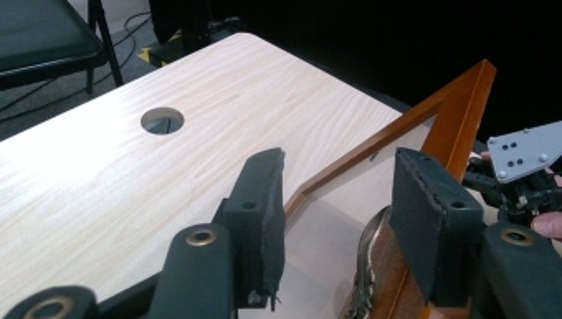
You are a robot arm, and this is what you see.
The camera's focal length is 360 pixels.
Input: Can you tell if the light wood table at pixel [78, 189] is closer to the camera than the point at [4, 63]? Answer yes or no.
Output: yes
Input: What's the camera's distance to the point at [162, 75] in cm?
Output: 50.8
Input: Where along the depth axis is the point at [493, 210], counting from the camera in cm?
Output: 40.5
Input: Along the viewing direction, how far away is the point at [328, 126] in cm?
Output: 48.7
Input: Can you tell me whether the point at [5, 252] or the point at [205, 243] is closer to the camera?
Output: point at [205, 243]
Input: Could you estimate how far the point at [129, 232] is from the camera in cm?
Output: 34.1
